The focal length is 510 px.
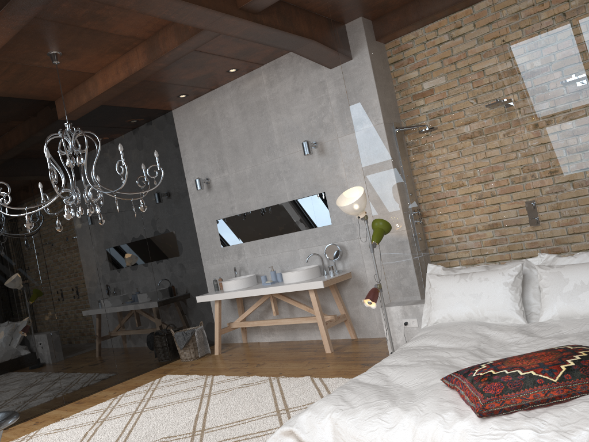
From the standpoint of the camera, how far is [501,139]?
13.0ft

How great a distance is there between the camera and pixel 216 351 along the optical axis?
21.0 feet

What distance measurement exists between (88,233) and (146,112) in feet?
6.28

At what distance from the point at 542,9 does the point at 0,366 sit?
5693 millimetres

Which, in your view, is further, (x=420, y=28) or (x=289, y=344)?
(x=289, y=344)

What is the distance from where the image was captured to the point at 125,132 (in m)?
6.59

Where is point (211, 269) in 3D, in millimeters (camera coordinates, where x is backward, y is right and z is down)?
(-7102, -1157, 677)

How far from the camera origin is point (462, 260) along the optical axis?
4.27 metres

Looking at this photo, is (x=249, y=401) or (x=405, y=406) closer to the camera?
(x=405, y=406)

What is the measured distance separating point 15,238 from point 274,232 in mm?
2836

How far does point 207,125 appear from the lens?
684cm

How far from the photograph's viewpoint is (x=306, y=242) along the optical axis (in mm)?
6036

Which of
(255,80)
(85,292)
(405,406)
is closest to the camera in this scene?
(405,406)

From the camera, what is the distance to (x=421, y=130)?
14.3 feet

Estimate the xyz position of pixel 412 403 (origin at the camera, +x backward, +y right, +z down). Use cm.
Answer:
(-241, 56, 86)

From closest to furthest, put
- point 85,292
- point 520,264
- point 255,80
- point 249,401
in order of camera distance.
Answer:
point 520,264 → point 249,401 → point 85,292 → point 255,80

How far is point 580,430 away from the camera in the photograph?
185 cm

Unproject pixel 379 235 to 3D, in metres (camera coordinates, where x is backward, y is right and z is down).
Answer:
(-4.42, 0.74, 0.13)

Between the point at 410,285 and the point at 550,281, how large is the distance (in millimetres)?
1397

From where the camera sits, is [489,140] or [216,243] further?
[216,243]

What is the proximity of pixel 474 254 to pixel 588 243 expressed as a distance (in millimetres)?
829

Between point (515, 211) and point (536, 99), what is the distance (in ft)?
2.78

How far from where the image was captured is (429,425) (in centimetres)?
219
